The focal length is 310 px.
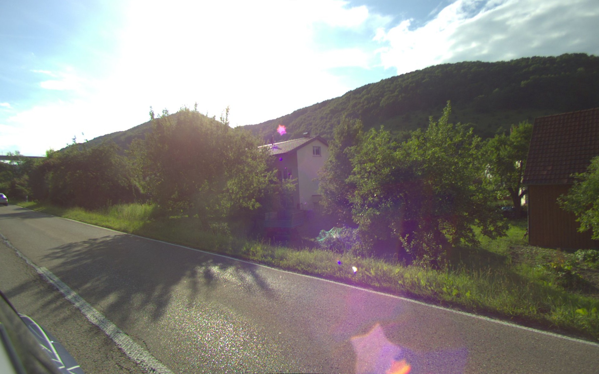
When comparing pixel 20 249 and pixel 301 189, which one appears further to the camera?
pixel 301 189

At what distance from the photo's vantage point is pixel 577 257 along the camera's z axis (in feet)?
51.5

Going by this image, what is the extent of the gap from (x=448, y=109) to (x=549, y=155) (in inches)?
550

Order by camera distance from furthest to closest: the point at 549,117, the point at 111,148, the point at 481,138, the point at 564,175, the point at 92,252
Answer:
the point at 111,148 > the point at 549,117 > the point at 564,175 > the point at 481,138 > the point at 92,252

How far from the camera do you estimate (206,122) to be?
16602 mm

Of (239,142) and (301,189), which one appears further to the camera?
(301,189)

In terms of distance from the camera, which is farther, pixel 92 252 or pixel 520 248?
pixel 520 248

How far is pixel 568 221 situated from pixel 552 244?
157 cm

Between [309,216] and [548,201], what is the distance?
17.1m

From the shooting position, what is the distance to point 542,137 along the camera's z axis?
64.5 feet

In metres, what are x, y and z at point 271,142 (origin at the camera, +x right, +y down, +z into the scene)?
(-2.91, -5.30, 39.39)

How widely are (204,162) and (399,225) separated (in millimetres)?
9985

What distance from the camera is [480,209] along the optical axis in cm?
771

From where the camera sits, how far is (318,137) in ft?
117

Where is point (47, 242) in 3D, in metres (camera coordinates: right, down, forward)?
(-7.25, 1.62, 9.11)

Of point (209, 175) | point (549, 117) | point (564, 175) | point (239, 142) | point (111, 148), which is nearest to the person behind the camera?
point (209, 175)

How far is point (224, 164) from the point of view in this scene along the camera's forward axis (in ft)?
49.0

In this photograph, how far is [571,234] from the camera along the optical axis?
17.3 metres

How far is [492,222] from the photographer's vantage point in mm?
7804

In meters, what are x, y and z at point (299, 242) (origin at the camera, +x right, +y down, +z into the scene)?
(0.26, 3.21, 18.11)

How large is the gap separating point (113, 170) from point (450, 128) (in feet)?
108

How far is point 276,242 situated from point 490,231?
39.7ft

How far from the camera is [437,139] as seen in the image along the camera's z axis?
365 inches
